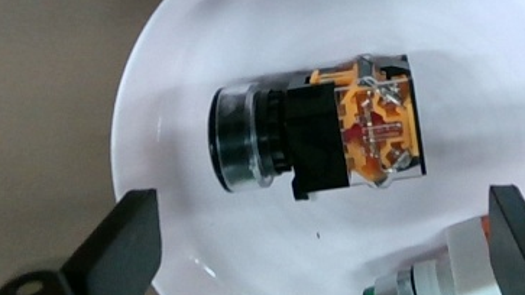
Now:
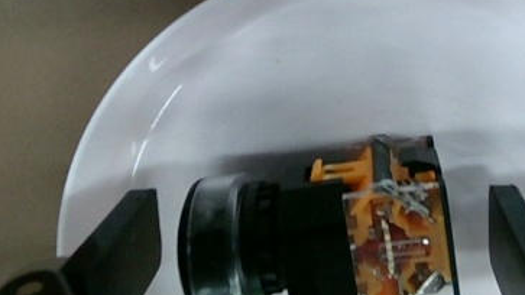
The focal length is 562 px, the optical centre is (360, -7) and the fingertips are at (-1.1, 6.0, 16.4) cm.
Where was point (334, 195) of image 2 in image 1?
[328, 92]
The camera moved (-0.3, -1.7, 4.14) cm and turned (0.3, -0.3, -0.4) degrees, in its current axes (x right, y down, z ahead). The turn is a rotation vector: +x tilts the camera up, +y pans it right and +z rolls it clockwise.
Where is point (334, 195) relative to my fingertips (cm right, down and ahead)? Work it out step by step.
In image 1: (328, 92)
Lens distortion: small
Without the rotation = (328, 92) rotated by (-0.3, 0.3, 0.4) degrees = (330, 95)
Disparity in y = 95 - 195 = -100 px
Pixels from centre = 95 - (-7) = 102 px
Depth = (focal length × move down - pixels from centre × move ahead) / disparity = (562 × (-1.7) - 102 × 4.14) / (-100) = (-955.4 - 422.28) / (-100) = -1377.68 / (-100) = 13.8 cm
Right of the camera = (x - centre x) × depth / focal length = (334 - 360) × 13.8 / 562 = -0.6 cm
Down from the camera = (y - centre y) × depth / focal length = (195 - (-7)) × 13.8 / 562 = 5.0 cm
Offset = (right, down, depth) - fingertips = (-0.6, 5.0, 13.8) - (-1.1, 6.0, 16.4) = (0.5, -1.0, -2.6) cm
Between the fingers? maybe
